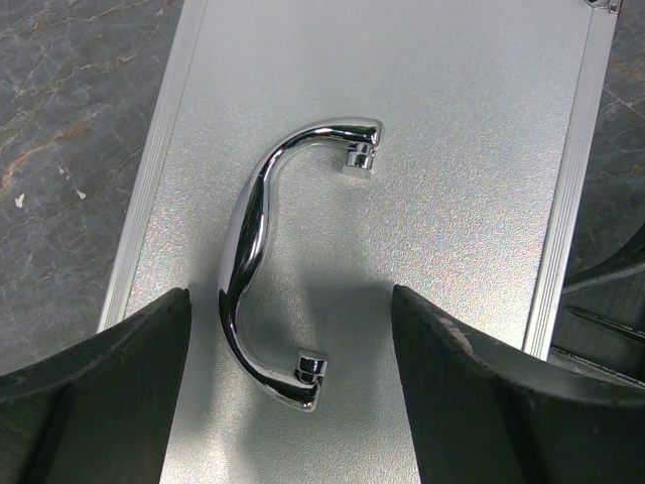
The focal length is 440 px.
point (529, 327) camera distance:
15.5 cm.
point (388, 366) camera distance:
15.2 cm.
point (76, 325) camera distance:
30.4 cm.
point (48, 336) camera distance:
30.3 cm.
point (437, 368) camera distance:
10.2 cm.
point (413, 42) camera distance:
16.0 cm.
